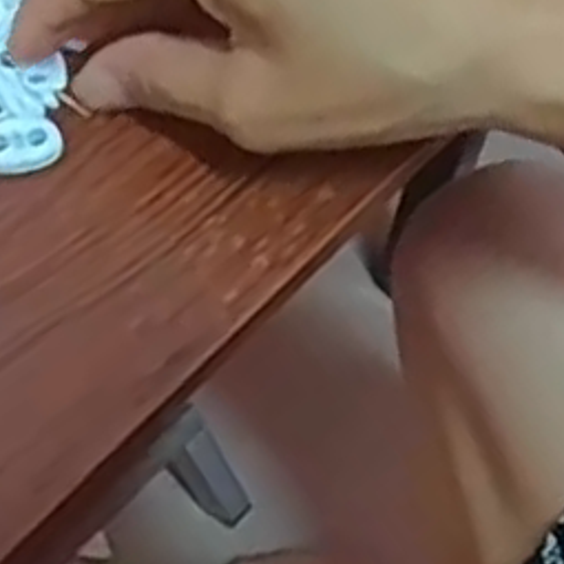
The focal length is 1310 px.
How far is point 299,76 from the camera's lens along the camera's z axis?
30.9cm

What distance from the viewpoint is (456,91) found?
308mm

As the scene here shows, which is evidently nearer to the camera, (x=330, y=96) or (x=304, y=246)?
(x=330, y=96)

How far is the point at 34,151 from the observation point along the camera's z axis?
1.158 feet

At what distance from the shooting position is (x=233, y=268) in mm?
348

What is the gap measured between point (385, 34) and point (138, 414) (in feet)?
0.366

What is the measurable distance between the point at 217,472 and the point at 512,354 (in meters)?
0.398

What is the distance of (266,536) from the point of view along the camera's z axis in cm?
86.0

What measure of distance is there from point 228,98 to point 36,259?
0.069 metres

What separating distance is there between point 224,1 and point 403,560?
531 millimetres

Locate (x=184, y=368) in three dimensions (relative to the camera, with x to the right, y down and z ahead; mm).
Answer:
(-25, 22, 334)

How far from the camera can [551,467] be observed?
0.453 meters

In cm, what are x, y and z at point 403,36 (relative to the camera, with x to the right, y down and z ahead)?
(2.8, -5.7, 30.5)

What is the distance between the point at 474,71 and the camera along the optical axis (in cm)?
30.6

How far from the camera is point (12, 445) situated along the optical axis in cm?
32.3

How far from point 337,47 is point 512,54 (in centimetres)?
4.0

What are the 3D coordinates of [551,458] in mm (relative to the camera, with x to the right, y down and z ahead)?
(92, 60, 451)

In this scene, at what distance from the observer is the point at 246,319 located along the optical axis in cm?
34.2

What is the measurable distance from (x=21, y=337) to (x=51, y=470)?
3.6cm
